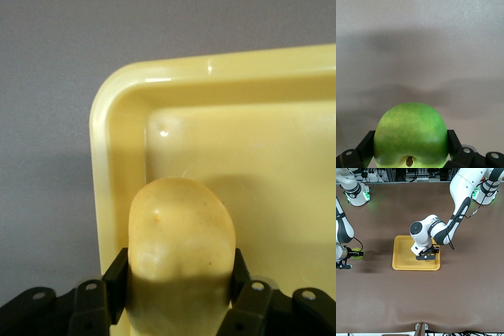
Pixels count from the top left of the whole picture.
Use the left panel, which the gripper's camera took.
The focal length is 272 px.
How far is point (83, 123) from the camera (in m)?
0.211
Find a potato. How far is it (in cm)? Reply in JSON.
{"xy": [181, 241], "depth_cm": 11.7}
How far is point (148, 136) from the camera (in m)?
0.197
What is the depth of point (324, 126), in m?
0.167
